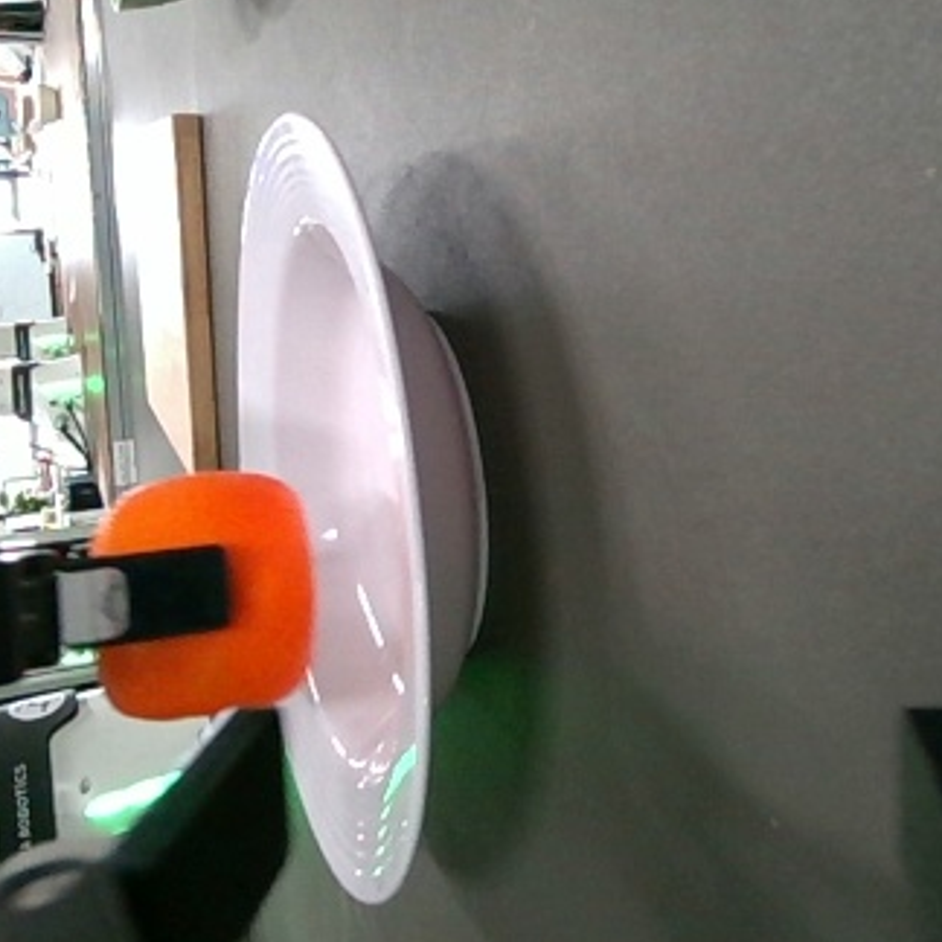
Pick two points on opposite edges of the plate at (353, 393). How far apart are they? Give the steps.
Actual span ≈ 17.2 cm
Opposite edges: (307, 120), (418, 833)
Apparent span = sqrt((418 - 307)^2 + (833 - 120)^2) = 722 px
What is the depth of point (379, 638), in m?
0.353
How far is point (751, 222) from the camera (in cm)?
18.0
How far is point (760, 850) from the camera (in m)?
0.190
